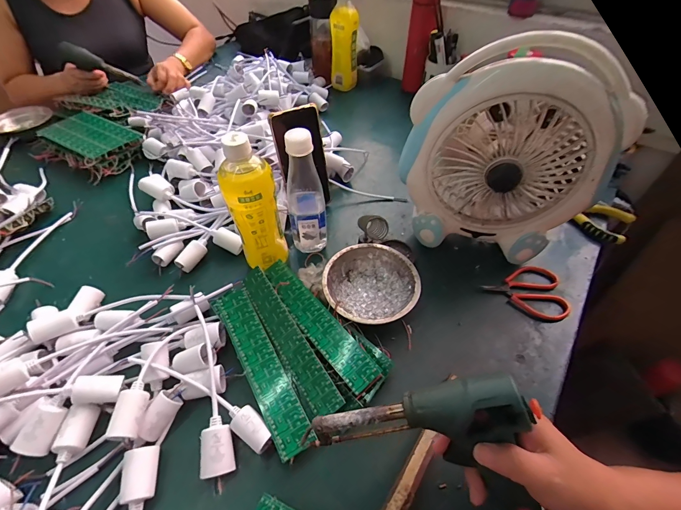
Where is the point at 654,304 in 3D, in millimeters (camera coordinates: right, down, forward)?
(881, 140, 908)

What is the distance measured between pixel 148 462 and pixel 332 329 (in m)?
0.22

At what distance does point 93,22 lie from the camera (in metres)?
0.86

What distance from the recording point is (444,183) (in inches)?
21.07

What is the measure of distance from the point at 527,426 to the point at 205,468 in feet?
0.96

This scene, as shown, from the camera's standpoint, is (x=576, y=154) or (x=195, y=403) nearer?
(x=195, y=403)

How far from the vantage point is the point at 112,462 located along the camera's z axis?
1.111ft

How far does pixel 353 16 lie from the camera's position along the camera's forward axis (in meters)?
0.75

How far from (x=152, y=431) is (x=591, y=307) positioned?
1211 mm

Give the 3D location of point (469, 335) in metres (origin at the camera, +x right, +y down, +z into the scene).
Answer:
(0.172, 0.107, 0.430)

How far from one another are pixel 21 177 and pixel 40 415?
55.5 cm

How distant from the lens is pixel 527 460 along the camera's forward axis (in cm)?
24.1

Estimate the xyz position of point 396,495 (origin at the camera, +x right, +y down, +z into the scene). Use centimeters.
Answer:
(5.1, 22.1, 29.8)

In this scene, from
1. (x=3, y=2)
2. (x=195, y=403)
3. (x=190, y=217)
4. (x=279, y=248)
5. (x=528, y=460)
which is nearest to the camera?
(x=528, y=460)

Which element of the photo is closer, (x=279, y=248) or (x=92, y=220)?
(x=279, y=248)

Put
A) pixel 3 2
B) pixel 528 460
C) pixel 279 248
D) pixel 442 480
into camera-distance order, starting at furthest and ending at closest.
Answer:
1. pixel 3 2
2. pixel 279 248
3. pixel 442 480
4. pixel 528 460

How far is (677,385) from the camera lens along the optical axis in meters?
0.90

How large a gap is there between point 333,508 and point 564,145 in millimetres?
524

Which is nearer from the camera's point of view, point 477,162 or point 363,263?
point 477,162

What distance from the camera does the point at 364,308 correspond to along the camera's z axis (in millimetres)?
446

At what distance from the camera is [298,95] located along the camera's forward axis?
803 millimetres

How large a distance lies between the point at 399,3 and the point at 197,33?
0.64m

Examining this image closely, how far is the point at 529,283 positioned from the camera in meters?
0.48
